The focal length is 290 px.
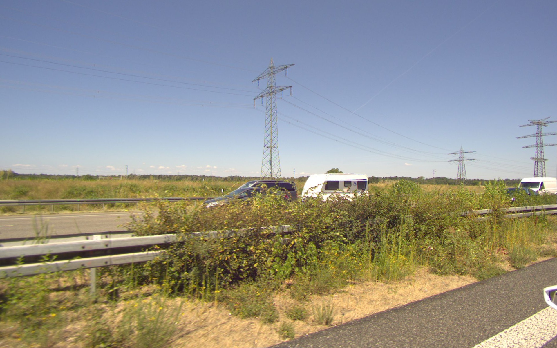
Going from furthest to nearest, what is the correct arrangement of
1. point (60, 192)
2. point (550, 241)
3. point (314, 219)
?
1. point (60, 192)
2. point (550, 241)
3. point (314, 219)

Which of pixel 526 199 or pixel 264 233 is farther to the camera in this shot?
pixel 526 199

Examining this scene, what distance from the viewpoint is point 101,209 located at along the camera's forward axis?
1827cm

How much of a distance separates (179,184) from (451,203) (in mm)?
22385

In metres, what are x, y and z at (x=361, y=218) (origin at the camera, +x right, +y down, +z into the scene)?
(1.49, 0.75, 5.27)

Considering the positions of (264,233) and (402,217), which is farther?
(402,217)

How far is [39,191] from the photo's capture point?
19.9 metres

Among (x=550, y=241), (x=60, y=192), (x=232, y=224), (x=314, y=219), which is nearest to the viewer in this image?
(x=232, y=224)

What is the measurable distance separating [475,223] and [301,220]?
488 centimetres

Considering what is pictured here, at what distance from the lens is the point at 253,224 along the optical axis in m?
3.95

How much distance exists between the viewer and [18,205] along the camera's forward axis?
59.7 feet

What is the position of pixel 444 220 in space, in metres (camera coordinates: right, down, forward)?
(3.51, 0.91, 6.13)

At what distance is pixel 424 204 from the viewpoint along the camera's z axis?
6.23 metres

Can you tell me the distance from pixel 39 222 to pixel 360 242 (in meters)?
4.49

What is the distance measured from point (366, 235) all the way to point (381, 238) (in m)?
0.34

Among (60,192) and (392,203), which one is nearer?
(392,203)

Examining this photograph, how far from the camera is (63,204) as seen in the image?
19.3 metres

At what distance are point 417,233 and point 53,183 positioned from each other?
980 inches

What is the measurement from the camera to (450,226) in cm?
610

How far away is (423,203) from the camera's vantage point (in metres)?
6.00

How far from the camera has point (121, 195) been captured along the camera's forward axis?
70.7 feet

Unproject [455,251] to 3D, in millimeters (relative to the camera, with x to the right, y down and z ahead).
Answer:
(3029, 1262, 4952)

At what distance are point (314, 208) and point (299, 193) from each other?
2.06ft
